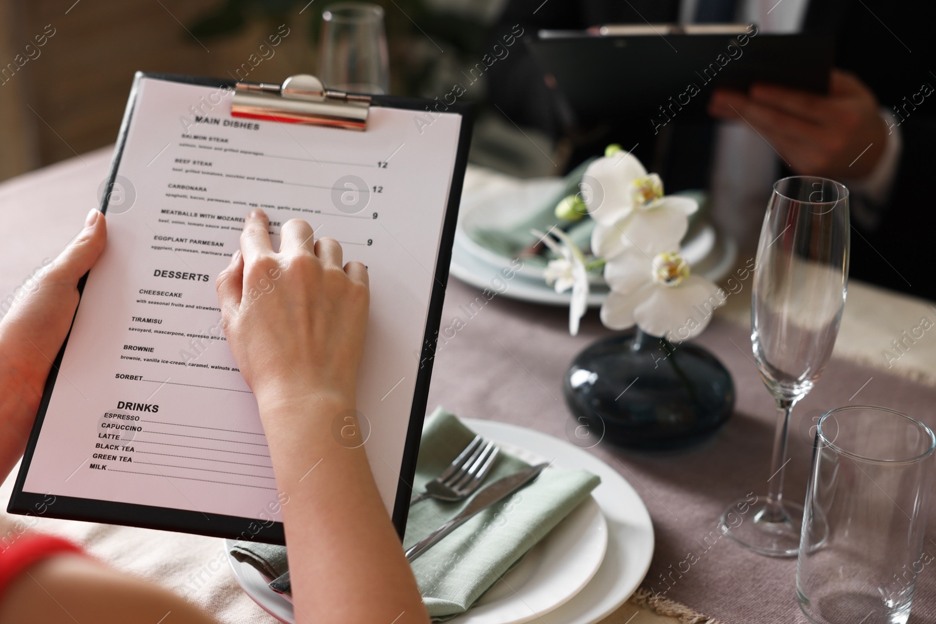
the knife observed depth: 64.1 cm
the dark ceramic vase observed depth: 71.2 cm
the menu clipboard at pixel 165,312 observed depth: 62.2 cm
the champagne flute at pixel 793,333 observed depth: 63.4 cm
